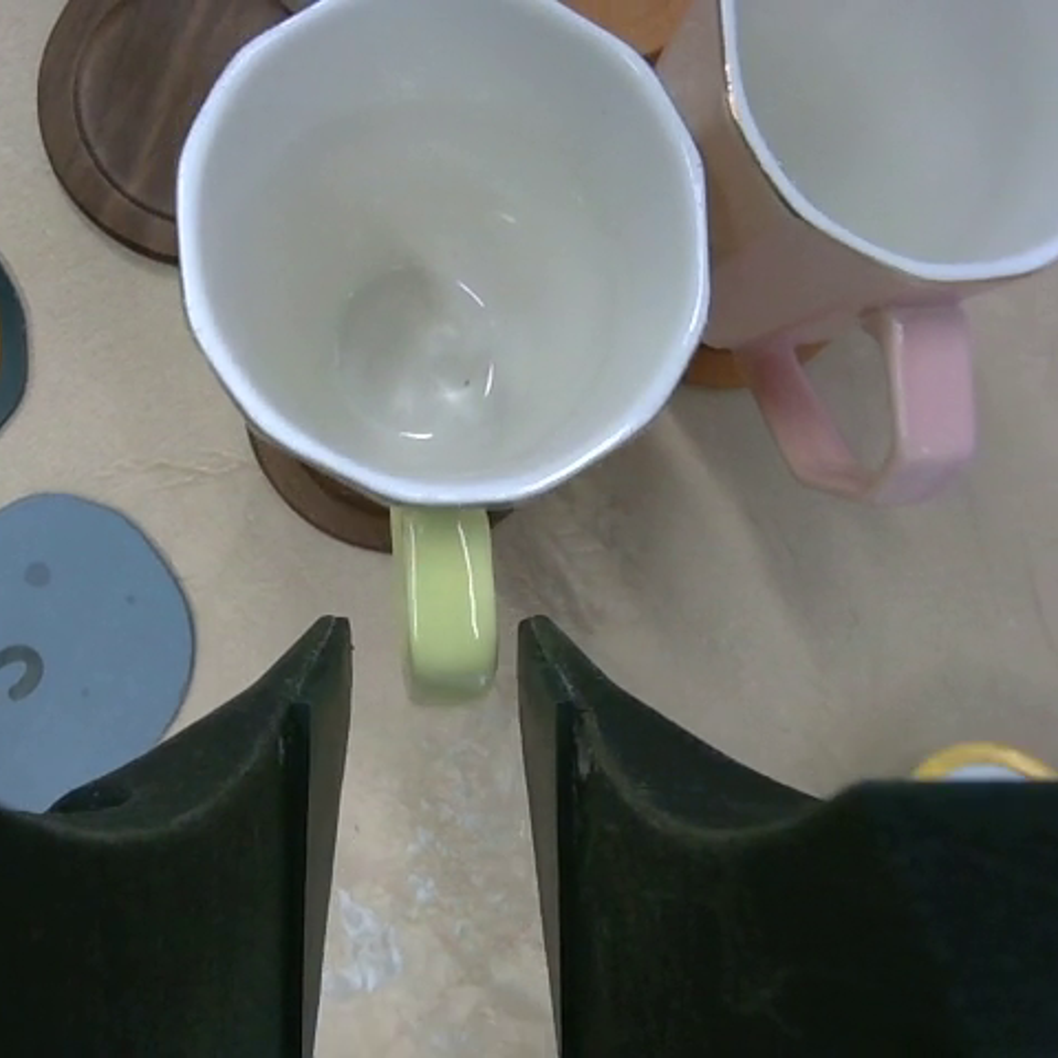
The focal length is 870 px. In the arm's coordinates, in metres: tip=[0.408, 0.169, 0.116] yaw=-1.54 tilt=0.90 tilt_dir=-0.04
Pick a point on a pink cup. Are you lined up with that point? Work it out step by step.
Pink cup: pixel (907, 153)
Going straight down, the gripper lands at: (433, 632)
Error right in the picture: about 0.110 m
Error up in the picture: about 0.104 m
Picture right, in the arm's axes = (cos(yaw), sin(yaw)) = (cos(-1.54), sin(-1.54)) = (0.031, -1.000)
Picture up, in the arm's axes = (-sin(yaw), cos(yaw)) = (1.000, 0.031)
Move = error right * picture right + error up * picture up = 0.110 * (0.031, -1.000) + 0.104 * (1.000, 0.031) = (0.107, -0.107) m
New position = tip + move = (0.408, 0.169) + (0.107, -0.107) = (0.515, 0.062) m
Length of the move = sqrt(0.107^2 + (-0.107)^2) = 0.151 m
Lined up (within 0.02 m)? 0.151 >= 0.02, so no
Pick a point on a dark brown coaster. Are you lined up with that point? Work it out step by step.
Dark brown coaster: pixel (128, 71)
Going straight down, the gripper lands at: (433, 632)
Error right in the picture: about -0.077 m
Error up in the picture: about 0.146 m
Picture right, in the arm's axes = (cos(yaw), sin(yaw)) = (cos(-1.54), sin(-1.54)) = (0.031, -1.000)
Picture up, in the arm's axes = (-sin(yaw), cos(yaw)) = (1.000, 0.031)
Move = error right * picture right + error up * picture up = -0.077 * (0.031, -1.000) + 0.146 * (1.000, 0.031) = (0.144, 0.082) m
New position = tip + move = (0.408, 0.169) + (0.144, 0.082) = (0.552, 0.251) m
Length of the move = sqrt(0.144^2 + 0.082^2) = 0.166 m
Lined up (within 0.02 m)? 0.166 >= 0.02, so no
